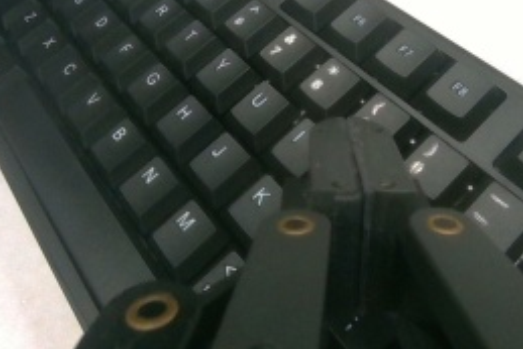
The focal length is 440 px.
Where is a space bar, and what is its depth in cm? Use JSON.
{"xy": [112, 269], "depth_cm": 11.5}
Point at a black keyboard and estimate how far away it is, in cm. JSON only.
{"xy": [156, 47], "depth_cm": 15.2}
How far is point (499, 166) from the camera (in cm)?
10.9
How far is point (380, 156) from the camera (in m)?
0.084
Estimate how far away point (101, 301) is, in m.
0.111
